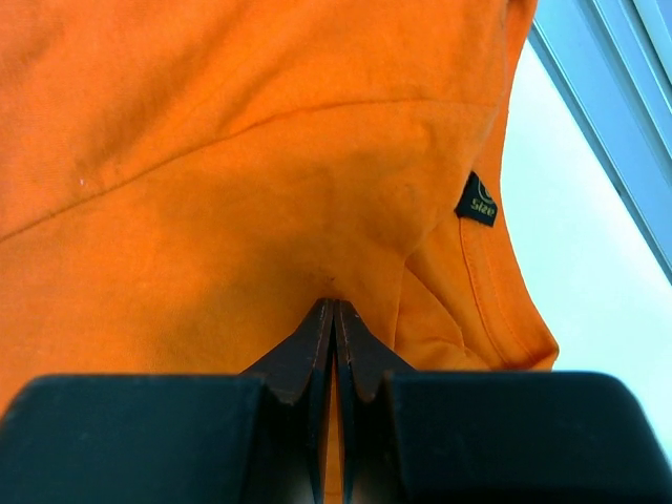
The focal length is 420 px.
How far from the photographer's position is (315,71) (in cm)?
13.7

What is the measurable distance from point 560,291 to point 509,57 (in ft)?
0.320

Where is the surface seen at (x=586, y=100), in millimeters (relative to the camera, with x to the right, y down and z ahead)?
(104, -61, 167)

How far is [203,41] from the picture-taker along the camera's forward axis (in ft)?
0.412

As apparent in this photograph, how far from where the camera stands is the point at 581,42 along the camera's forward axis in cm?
16.2

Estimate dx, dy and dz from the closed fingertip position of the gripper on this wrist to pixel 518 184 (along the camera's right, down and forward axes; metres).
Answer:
(0.073, -0.047, 0.013)

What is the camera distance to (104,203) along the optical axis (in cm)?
12.7

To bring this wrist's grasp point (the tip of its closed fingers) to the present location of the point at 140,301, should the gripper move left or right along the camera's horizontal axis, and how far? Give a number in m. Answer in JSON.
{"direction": "left", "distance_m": 0.061}

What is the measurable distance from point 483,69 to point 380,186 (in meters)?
0.059

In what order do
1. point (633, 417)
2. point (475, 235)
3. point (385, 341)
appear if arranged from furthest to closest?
1. point (475, 235)
2. point (385, 341)
3. point (633, 417)

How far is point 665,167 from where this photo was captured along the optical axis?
18.3cm

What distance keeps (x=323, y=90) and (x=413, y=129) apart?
0.033 m

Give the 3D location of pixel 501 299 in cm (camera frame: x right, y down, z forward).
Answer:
(7.2, 2.1, 17.5)

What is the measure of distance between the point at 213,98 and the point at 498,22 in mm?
106

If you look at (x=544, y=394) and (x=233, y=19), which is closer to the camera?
(x=544, y=394)

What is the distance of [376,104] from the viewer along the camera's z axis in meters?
0.141

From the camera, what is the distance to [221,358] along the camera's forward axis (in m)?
0.136

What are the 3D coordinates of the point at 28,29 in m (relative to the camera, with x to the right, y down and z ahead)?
(-0.082, -0.060, 0.111)

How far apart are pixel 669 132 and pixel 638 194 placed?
0.097ft

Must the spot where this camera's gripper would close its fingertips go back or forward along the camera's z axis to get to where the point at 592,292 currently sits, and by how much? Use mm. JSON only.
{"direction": "forward", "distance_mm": 31}

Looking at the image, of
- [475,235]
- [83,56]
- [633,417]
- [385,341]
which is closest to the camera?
[633,417]

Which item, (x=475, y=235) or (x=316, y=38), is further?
(x=475, y=235)

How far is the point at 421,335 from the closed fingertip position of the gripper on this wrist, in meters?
0.037

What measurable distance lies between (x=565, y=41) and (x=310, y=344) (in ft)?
0.510

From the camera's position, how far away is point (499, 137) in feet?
0.507

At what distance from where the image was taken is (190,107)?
12.8 centimetres

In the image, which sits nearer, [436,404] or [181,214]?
[436,404]
